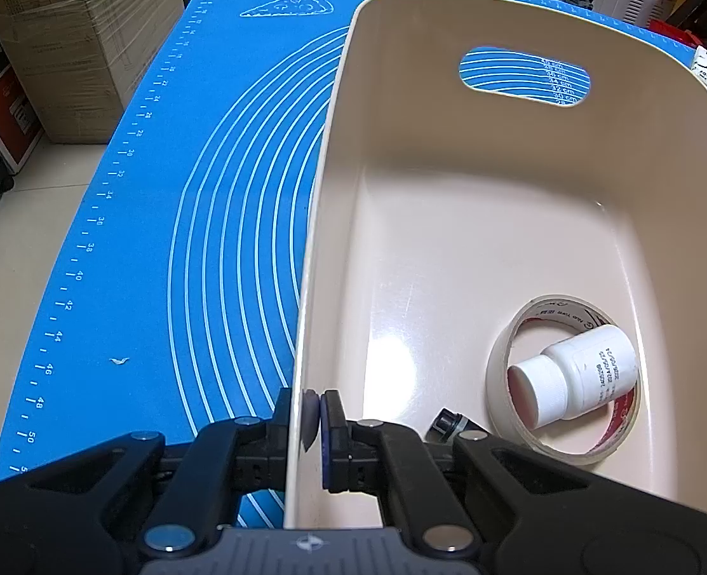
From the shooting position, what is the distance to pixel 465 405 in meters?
0.222

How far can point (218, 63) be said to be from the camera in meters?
0.339

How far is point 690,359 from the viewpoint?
0.669 ft

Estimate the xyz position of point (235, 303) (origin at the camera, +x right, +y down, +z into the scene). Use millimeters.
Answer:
(-61, 8, 241)

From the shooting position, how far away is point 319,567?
5.4cm

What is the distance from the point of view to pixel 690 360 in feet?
0.672

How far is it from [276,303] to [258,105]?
15.7 cm

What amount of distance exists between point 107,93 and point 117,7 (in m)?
0.173

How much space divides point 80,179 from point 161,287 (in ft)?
2.568

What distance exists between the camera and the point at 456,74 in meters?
0.237

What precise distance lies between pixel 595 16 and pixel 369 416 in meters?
0.517

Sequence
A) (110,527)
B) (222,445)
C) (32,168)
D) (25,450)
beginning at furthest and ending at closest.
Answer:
(32,168)
(25,450)
(222,445)
(110,527)

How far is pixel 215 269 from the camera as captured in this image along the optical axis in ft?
0.820

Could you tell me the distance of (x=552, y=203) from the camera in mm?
286

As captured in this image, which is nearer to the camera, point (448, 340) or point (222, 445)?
point (222, 445)

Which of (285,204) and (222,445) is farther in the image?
(285,204)

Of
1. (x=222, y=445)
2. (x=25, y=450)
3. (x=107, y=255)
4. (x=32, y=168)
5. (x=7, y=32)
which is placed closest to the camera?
(x=222, y=445)

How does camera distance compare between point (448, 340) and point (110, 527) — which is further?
point (448, 340)

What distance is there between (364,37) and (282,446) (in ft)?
0.584

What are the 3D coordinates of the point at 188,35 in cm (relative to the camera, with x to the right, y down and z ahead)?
(-14.2, -22.4, 36.0)

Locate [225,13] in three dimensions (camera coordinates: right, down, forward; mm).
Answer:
(-115, -258, 380)

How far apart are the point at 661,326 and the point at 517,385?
110 mm

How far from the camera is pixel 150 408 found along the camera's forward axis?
21.1cm
